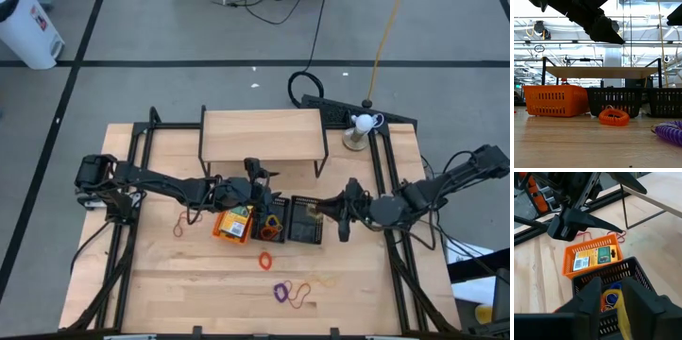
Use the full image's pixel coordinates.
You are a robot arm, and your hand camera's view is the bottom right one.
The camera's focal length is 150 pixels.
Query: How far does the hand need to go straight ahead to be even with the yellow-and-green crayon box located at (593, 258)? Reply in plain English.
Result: 27.3 cm in the pointing direction.
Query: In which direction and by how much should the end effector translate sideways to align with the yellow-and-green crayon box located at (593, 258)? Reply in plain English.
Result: My estimate is 1.9 cm left.
